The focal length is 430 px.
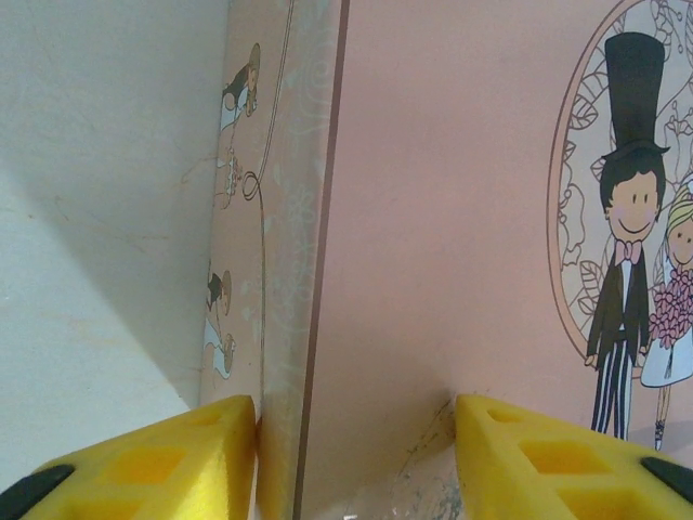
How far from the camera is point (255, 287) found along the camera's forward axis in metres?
0.10

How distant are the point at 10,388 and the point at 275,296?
0.10 meters

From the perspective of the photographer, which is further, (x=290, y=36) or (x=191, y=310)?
(x=191, y=310)

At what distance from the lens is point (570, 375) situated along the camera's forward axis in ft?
0.35

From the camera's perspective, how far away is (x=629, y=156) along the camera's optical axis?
111 millimetres

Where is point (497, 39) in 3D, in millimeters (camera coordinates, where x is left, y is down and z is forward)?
(-30, -44, 84)

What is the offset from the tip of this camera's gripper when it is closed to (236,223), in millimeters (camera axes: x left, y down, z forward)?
(31, -44, 18)

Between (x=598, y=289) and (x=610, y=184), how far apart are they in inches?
1.07

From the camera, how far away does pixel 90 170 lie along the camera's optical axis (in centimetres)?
12.6

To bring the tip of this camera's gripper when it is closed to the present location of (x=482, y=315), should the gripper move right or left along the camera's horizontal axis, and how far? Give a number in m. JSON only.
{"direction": "right", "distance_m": 0.027}

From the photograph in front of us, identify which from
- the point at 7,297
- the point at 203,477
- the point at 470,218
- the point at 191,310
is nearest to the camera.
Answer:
the point at 203,477

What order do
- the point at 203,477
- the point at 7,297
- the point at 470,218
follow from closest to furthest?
1. the point at 203,477
2. the point at 470,218
3. the point at 7,297

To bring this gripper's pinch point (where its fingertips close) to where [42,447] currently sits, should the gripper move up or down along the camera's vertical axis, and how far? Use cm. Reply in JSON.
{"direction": "down", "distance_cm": 2.2}

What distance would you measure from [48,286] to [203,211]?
5.0 centimetres

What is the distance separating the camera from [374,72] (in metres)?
0.07

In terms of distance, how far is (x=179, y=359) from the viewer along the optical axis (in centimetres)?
14.4

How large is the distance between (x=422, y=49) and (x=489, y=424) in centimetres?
6.8

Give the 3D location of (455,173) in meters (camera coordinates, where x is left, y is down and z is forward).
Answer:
(-0.021, -0.017, 0.083)

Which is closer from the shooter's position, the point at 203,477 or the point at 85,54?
the point at 203,477

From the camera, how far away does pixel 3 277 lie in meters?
0.12

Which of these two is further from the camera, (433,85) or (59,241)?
(59,241)

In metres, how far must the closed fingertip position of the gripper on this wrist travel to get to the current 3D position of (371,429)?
0.01

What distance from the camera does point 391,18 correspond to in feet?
0.24

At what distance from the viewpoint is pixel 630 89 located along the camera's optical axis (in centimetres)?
10.8

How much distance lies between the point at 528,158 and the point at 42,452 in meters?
0.16

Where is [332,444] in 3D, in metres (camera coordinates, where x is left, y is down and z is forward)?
(0.003, 0.034, 0.077)
